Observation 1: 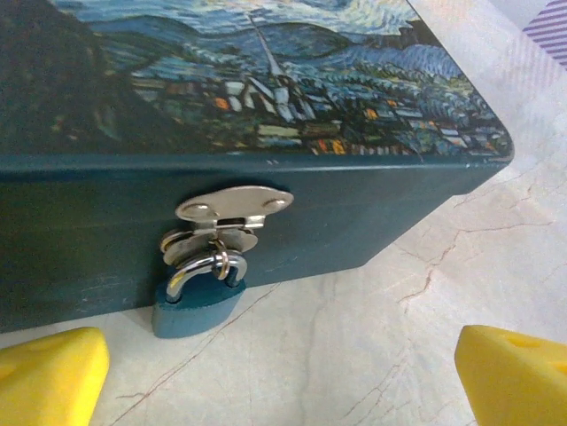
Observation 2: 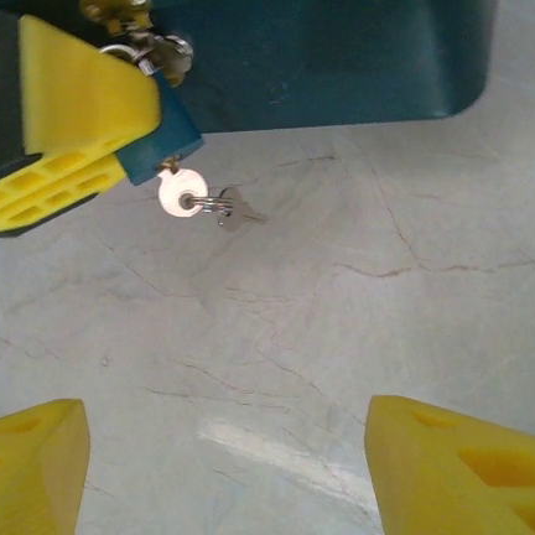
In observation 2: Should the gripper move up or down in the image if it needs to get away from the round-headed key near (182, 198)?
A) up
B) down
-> B
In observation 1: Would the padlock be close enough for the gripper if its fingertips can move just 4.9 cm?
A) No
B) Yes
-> B
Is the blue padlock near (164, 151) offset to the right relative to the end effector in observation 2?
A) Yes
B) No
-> B
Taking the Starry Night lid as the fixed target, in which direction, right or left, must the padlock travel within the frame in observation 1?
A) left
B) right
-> B
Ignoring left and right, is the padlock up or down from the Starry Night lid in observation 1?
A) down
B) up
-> A
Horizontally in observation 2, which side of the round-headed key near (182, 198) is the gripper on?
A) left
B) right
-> B
